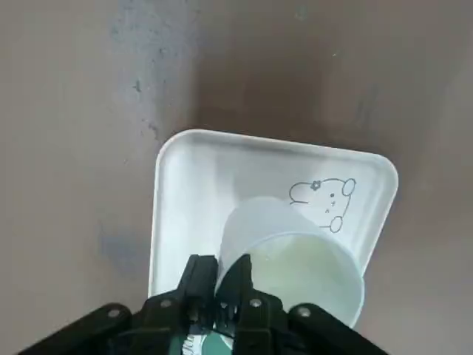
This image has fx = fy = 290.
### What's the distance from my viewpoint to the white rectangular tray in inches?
10.0 inches from the camera.

